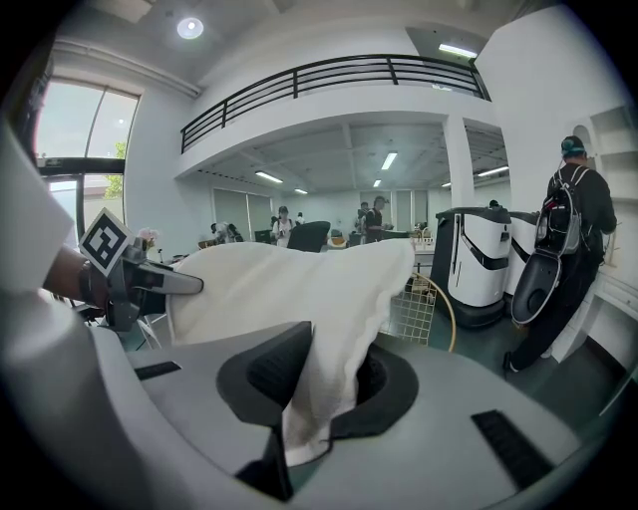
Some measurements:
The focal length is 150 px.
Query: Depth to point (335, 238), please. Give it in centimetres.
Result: 632.7
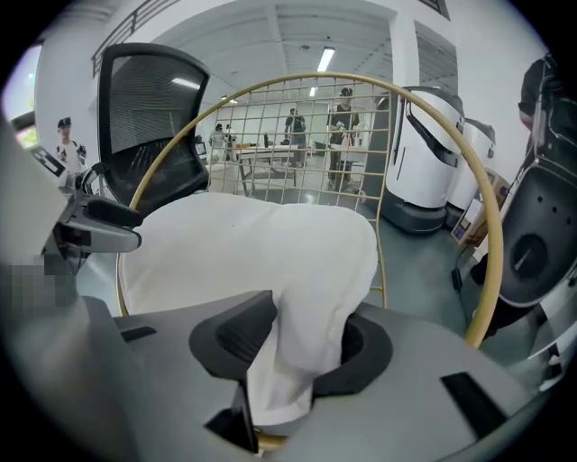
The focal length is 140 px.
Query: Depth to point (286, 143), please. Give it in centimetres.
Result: 378.7
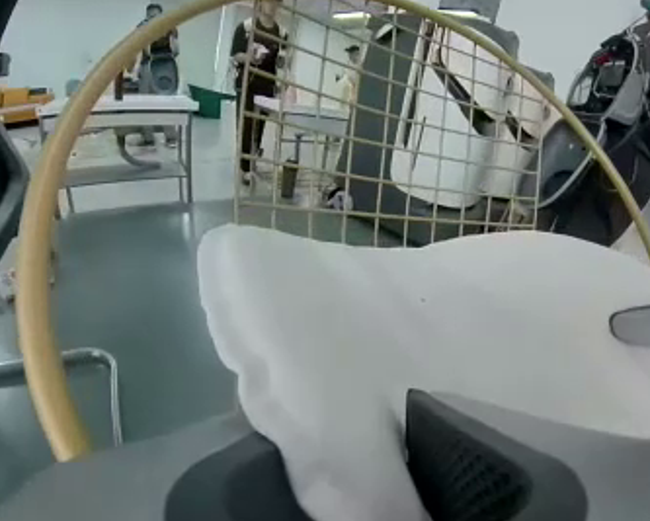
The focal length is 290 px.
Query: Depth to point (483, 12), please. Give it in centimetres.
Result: 285.7
